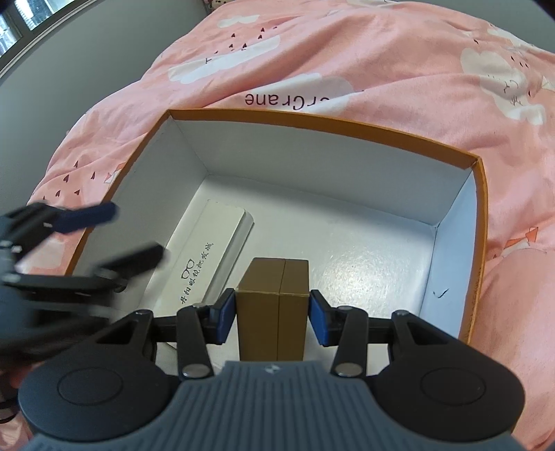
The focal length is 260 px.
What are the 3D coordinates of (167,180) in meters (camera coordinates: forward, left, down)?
(0.273, 0.118, -0.059)

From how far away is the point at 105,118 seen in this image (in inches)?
15.20

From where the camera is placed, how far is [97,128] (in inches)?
15.41

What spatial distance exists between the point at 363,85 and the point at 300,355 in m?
0.320

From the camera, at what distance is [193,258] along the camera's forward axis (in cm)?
25.6

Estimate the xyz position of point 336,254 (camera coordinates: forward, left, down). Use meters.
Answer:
(0.251, -0.064, 0.022)

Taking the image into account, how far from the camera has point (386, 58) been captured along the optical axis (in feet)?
0.873

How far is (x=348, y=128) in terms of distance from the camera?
179 mm

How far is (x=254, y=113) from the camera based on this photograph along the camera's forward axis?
0.206 meters

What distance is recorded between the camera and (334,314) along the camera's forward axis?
0.101m

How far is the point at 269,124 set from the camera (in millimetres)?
212

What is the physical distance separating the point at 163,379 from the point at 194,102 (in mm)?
378

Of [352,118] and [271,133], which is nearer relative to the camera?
[271,133]

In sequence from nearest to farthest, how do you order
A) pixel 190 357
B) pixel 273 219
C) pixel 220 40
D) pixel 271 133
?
pixel 190 357 → pixel 271 133 → pixel 273 219 → pixel 220 40

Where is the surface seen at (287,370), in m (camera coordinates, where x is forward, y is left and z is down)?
(0.054, -0.004, 0.032)

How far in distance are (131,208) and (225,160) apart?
0.393 ft

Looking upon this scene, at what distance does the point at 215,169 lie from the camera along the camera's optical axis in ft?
1.034

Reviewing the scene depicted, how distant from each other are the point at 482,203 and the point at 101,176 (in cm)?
48.9

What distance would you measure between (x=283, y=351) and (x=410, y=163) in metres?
0.165

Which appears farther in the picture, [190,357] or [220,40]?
[220,40]

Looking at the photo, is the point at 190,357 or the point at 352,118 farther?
the point at 352,118

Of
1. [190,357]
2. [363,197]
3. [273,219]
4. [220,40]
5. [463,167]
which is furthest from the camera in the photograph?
[220,40]

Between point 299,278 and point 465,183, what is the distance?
15.3cm
